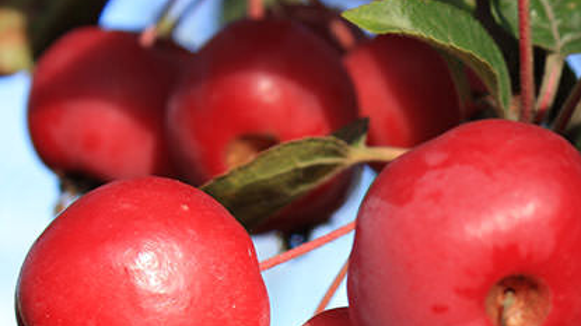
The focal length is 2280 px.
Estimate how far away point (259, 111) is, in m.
0.321
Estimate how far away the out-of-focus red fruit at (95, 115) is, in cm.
34.5
